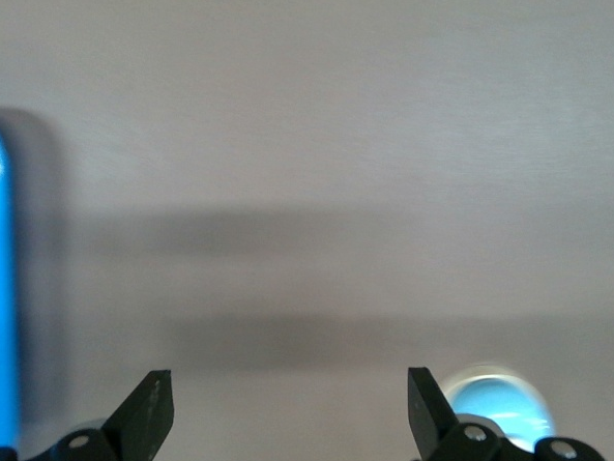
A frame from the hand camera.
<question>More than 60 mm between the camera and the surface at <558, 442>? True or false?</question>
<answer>True</answer>
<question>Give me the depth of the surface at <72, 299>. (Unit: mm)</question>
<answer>274 mm</answer>
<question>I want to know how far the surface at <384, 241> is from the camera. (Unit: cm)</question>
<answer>24.6 cm</answer>
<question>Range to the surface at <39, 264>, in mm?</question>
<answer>274 mm</answer>
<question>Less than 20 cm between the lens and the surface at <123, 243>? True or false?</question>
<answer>False</answer>
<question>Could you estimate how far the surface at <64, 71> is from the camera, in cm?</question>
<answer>25.6 cm</answer>
